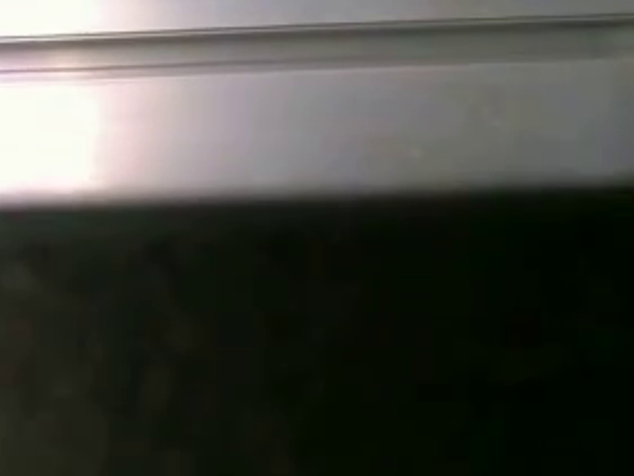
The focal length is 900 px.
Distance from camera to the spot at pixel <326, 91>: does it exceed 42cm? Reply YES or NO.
NO
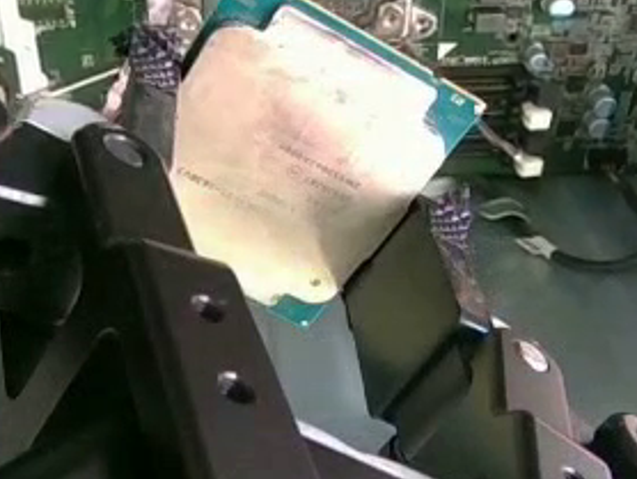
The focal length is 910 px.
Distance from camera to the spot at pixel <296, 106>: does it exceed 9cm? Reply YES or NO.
YES
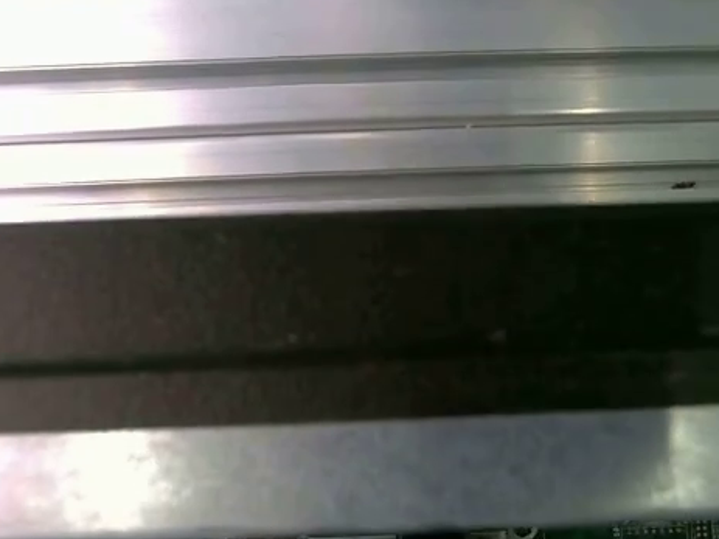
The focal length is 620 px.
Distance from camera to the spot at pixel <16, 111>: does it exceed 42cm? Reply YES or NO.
NO
